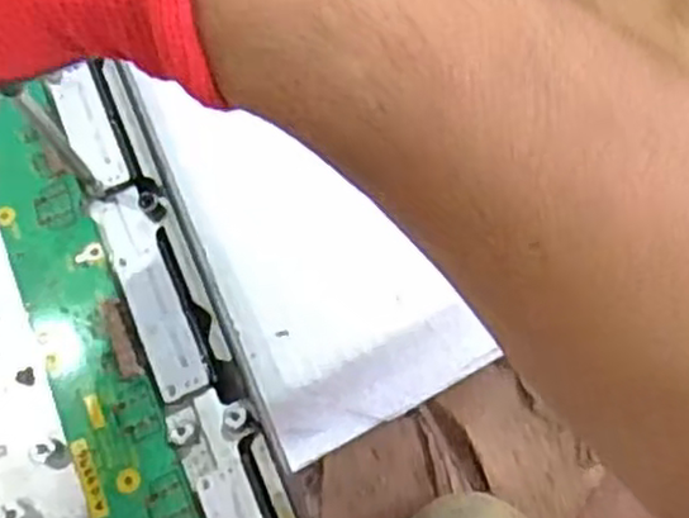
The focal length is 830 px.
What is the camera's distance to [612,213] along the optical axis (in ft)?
0.510

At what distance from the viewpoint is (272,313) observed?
1.485ft

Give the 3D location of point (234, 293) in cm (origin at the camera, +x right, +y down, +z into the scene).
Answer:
(-5.5, 1.7, 45.7)

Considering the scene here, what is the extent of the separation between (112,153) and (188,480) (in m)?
0.170

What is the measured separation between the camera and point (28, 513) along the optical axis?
16.18 inches

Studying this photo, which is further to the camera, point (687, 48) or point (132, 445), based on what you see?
point (687, 48)

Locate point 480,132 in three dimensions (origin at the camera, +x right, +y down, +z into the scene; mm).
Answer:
(26, -24, 154)

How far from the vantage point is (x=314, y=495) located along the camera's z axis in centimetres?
71.6

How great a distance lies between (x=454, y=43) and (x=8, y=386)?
0.344 metres

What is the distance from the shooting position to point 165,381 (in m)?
0.416

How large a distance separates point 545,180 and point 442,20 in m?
0.036

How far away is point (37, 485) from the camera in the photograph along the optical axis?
413 millimetres

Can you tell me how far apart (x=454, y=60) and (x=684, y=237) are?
5.7 centimetres

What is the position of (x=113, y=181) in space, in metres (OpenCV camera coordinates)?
(-0.117, -0.041, 0.453)

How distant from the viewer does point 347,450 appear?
71.7 centimetres

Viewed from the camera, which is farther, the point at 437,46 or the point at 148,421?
the point at 148,421

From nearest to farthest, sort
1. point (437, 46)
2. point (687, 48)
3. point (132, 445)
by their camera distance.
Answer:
point (437, 46) < point (132, 445) < point (687, 48)

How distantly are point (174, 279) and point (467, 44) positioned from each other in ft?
0.986

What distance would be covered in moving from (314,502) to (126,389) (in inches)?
13.21

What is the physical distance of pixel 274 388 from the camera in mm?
449

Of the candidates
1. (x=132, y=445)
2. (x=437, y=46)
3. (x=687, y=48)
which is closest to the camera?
(x=437, y=46)

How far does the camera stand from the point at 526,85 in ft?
0.504
